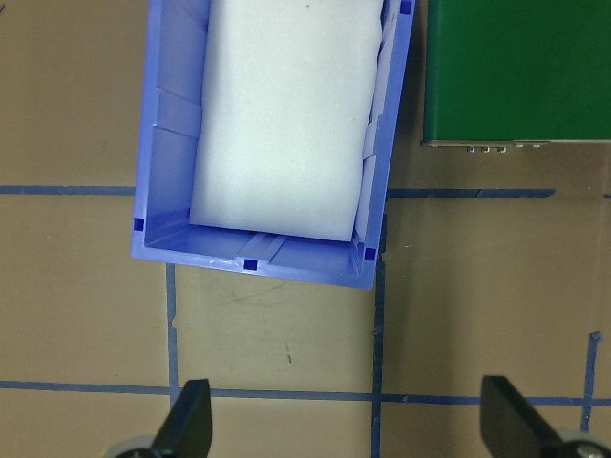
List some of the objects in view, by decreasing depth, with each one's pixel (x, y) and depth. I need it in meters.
1. white foam block: [288, 85], 0.440 m
2. blue plastic bin: [171, 115], 0.380 m

